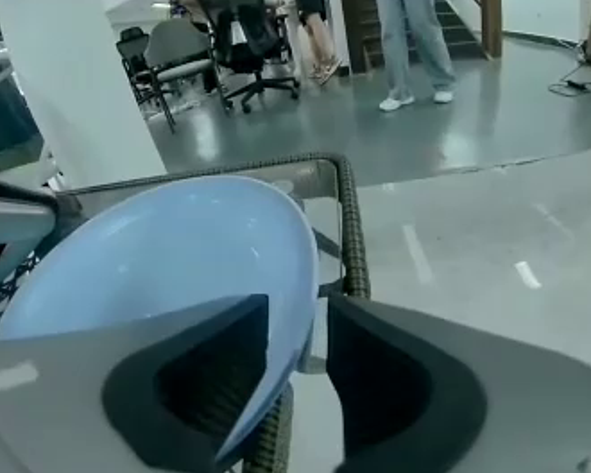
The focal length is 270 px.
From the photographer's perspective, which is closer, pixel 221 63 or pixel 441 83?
pixel 441 83

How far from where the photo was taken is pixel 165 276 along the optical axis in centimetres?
17.0

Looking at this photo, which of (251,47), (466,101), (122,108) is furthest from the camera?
(251,47)

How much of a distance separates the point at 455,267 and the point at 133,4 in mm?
7162

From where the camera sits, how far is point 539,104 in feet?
3.259

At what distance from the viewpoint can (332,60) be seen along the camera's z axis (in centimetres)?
190.5

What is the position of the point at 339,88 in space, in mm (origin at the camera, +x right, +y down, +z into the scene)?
(308, -1024, 1705)

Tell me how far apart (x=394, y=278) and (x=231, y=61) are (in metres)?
1.659

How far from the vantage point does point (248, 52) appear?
4.821 feet

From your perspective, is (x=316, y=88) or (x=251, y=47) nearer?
(x=251, y=47)

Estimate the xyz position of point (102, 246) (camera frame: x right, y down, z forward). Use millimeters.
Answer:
(-133, 12, 172)

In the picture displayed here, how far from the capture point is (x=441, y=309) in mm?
521

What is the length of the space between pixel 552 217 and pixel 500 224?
0.163m

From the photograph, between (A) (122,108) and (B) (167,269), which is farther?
(A) (122,108)

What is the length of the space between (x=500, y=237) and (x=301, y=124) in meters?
1.101

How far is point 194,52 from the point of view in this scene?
1.475 meters

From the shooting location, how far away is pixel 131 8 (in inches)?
161.22

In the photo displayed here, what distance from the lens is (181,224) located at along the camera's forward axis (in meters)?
0.170

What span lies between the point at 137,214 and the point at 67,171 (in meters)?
0.778

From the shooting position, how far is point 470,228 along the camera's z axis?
2.076 feet

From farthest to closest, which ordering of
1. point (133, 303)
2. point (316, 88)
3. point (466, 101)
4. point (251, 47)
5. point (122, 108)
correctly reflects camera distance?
point (316, 88), point (251, 47), point (466, 101), point (122, 108), point (133, 303)

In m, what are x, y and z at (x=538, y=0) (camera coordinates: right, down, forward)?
(2.660, -2.354, 1.580)

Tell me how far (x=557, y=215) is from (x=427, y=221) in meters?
0.376
